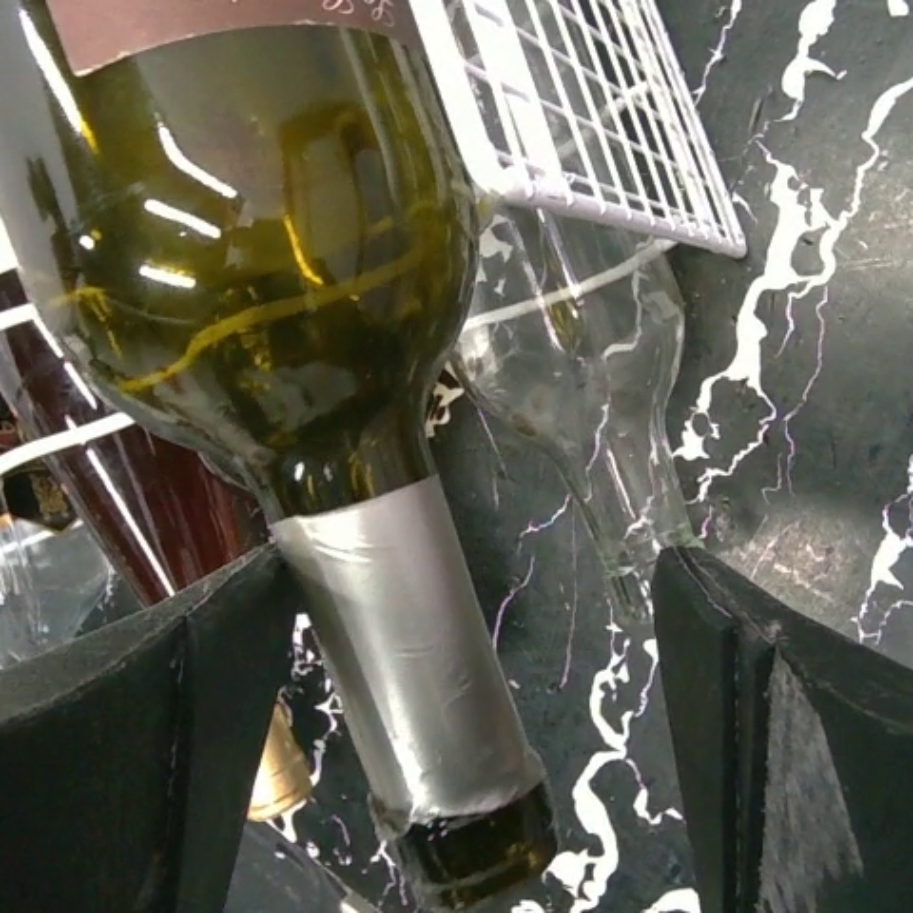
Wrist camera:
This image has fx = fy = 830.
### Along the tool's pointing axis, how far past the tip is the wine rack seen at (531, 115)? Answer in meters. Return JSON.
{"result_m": 0.041}

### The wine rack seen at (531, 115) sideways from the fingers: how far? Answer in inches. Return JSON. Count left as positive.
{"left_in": -0.4}

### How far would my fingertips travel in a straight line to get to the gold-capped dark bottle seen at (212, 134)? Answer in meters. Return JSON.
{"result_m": 0.081}

